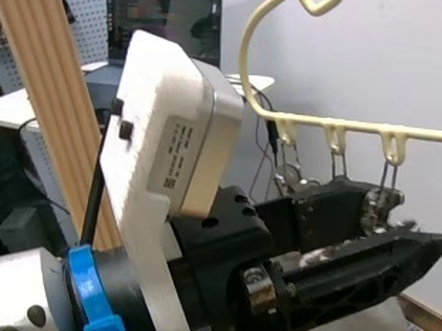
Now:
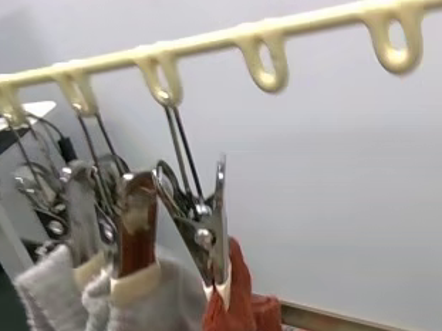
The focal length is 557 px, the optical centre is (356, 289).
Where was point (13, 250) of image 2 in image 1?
hidden
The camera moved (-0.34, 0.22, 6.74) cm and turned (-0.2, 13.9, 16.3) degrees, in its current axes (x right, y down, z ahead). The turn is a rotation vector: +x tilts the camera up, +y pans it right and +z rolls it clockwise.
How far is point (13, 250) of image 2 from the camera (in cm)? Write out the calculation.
Same point in image 1: hidden, so can't triangulate
Estimated depth ≈ 102.2 cm
